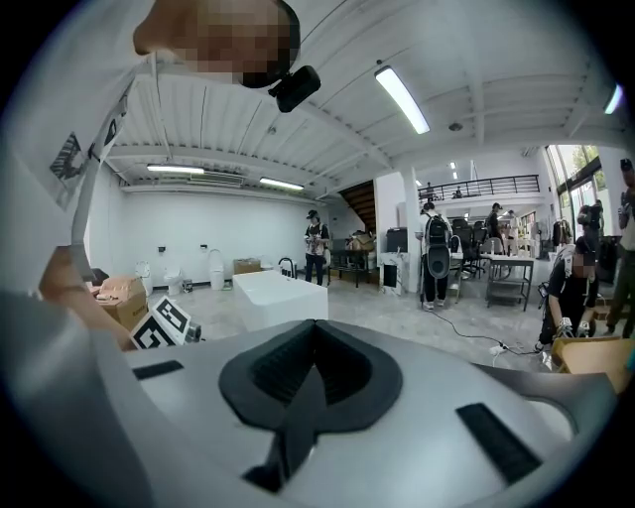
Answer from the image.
Can you measure the spot at (237, 147) to the spot at (207, 225)?
A. 4.4 meters B. 2.4 meters C. 8.2 meters D. 15.4 meters
-> B
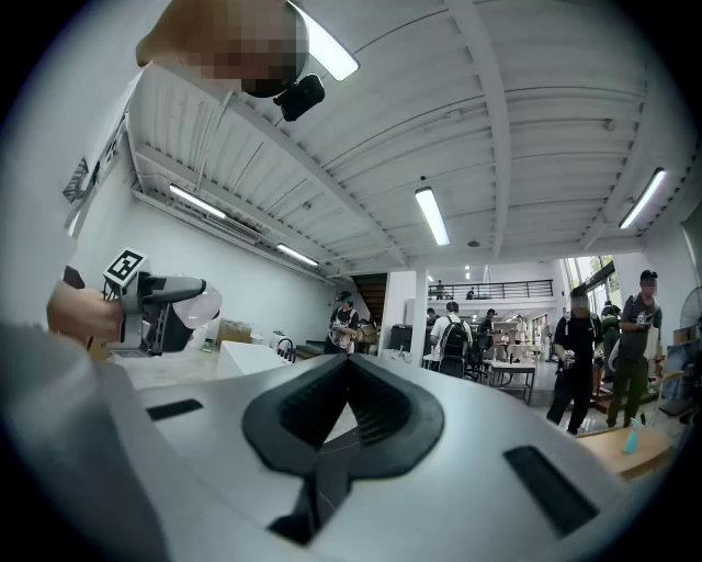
Can you measure the spot at (252, 312) to the spot at (403, 265)?
A. 2.1 meters B. 4.0 meters C. 7.5 meters
-> B
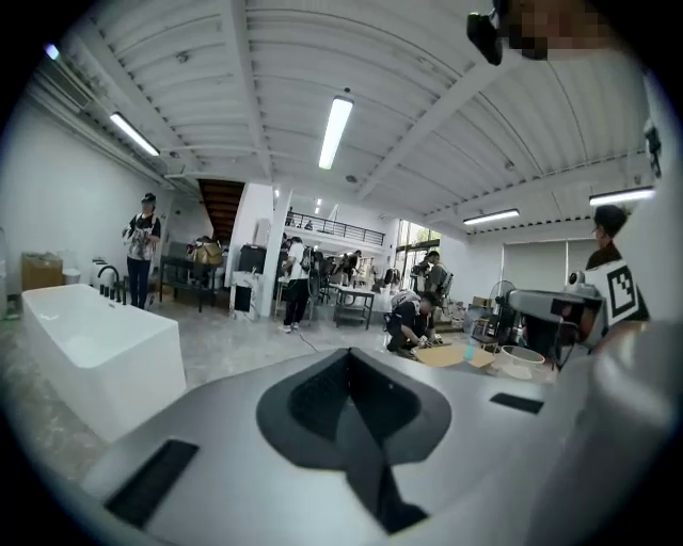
Can you measure the spot at (476, 204) to the spot at (232, 324)?
A. 2.7 meters B. 4.7 meters C. 1.5 meters
-> B
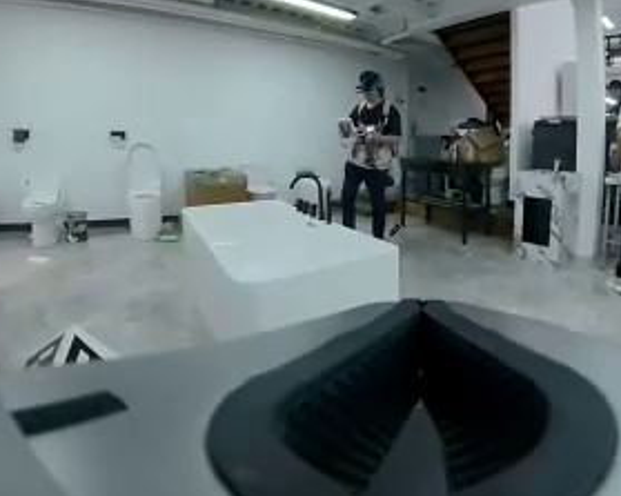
Can you measure the spot at (541, 292) to the spot at (214, 252)?
A. 4.0 meters B. 2.0 meters
-> B
